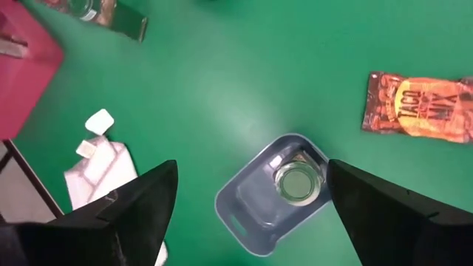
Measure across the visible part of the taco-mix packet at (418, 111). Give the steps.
Real size ≈ 7.1 cm
Edge pixels: (417, 136), (421, 77)
Apparent size = √((421 − 417)² + (136 − 77)²) = 59 px
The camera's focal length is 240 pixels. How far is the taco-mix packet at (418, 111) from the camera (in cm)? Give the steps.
Depth = focal length × real size / apparent size = 240 × 7.1 / 59 = 28.9 cm
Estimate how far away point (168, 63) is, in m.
0.40
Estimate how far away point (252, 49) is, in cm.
35.3
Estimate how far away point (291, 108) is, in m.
0.34
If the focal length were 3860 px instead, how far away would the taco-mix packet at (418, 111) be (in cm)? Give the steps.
Depth = focal length × real size / apparent size = 3860 × 7.1 / 59 = 464.5 cm
